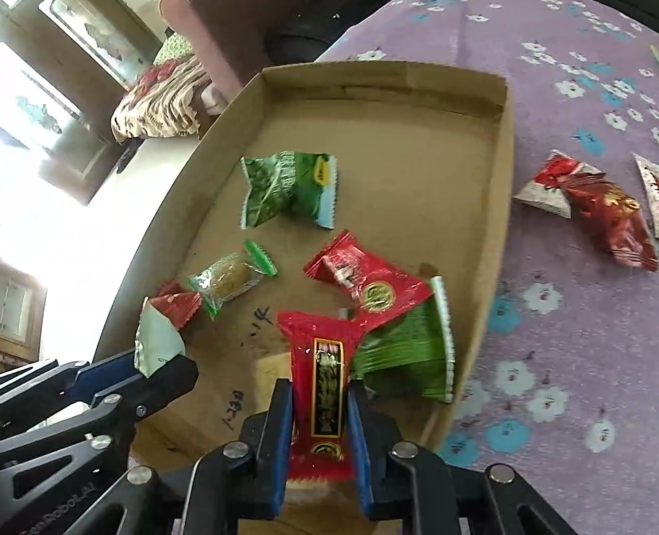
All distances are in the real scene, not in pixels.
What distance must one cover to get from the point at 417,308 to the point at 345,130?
0.156m

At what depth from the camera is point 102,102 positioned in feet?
6.368

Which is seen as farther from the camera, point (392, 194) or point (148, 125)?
point (148, 125)

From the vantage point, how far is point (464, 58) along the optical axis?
0.762 feet

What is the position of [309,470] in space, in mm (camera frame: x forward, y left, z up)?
(96, 7, -71)

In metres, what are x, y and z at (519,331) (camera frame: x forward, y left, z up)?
(0.138, -0.095, -0.029)

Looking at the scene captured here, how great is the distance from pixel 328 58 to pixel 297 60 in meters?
0.974

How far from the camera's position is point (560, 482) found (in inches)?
3.80

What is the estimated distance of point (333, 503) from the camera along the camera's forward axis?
0.403 ft

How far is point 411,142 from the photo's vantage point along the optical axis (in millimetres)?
203

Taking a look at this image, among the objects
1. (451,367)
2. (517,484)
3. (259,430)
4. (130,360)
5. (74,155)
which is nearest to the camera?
(517,484)

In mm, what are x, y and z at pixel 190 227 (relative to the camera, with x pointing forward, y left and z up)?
(222, 102, 32)

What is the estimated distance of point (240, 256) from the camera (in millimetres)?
182

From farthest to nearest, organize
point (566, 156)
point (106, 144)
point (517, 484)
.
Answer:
point (106, 144), point (566, 156), point (517, 484)

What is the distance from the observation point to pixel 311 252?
0.187 meters

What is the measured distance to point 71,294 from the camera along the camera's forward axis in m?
1.645

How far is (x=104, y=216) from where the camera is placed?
1874 mm

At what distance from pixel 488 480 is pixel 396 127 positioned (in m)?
0.216

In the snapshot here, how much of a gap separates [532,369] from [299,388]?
0.112 metres

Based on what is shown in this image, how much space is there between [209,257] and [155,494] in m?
0.173

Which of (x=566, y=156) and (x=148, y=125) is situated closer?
(x=566, y=156)

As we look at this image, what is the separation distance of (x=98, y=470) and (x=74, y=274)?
2386mm

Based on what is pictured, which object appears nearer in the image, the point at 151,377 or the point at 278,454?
the point at 278,454
